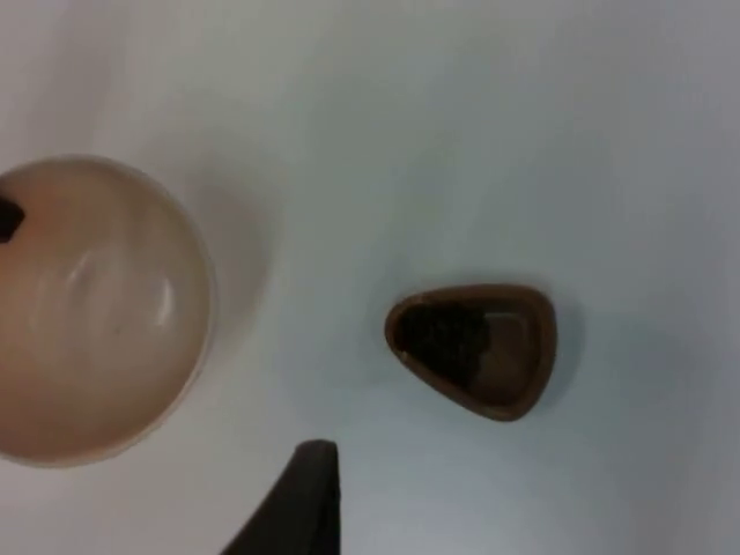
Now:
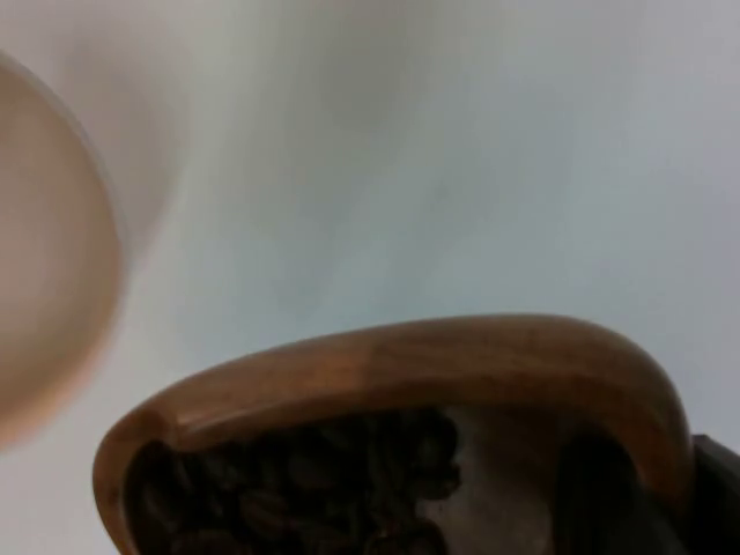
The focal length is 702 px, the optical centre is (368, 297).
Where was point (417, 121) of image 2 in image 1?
[452, 175]
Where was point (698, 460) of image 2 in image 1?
on the gripper
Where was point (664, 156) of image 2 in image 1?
[680, 161]
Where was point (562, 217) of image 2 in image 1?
[594, 229]
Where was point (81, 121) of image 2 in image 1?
[202, 224]
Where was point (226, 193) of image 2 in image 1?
[308, 257]
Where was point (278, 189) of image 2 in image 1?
[347, 247]
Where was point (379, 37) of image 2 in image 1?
[412, 119]
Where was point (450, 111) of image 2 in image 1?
[478, 161]
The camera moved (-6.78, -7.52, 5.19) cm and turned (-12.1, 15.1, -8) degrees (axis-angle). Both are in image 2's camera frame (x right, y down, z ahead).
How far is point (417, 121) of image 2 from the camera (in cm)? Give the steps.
In image 1: (452, 175)
Lens distortion: small
Corrected for the turn = (452, 175) rotated by (12.1, -15.1, 8) degrees = (293, 14)
Shift in x = 293 - 417 = -124 px
Pixels from centre = 293 - 368 = -75 px
Depth = (focal length * move right - pixels from centre * move ahead) / shift = (702 * (-6.78) - (-75) * 5.19) / (-124) = (-4759.56 - (-389.25)) / (-124) = -4370.31 / (-124) = 35.2 cm
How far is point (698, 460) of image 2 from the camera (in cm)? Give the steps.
In image 1: it moves with the camera, so can't triangulate
Depth: about 10.8 cm
